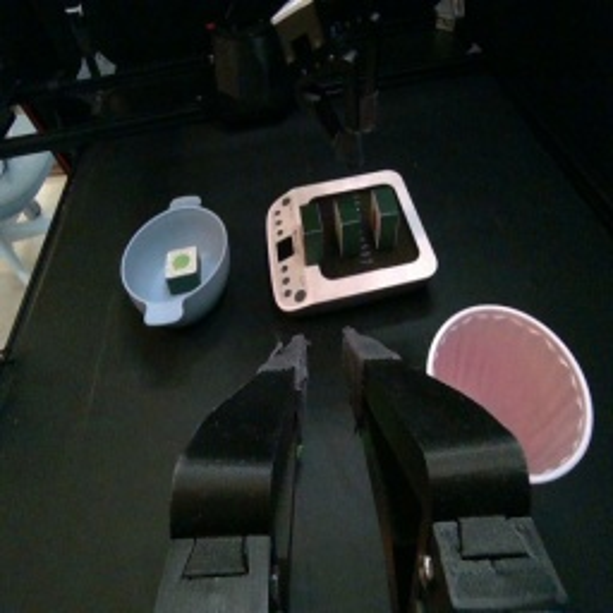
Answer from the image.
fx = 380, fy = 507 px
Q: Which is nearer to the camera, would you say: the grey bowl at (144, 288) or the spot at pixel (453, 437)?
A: Going with the spot at pixel (453, 437).
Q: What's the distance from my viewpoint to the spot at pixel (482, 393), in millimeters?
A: Looks like 310 mm.
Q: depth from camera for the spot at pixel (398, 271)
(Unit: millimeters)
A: Depth: 414 mm.
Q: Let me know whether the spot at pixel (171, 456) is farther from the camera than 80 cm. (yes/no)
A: No.
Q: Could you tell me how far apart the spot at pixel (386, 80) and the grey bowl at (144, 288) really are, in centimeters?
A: My estimate is 50.0 cm.
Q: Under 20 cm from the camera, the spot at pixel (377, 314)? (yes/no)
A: No.
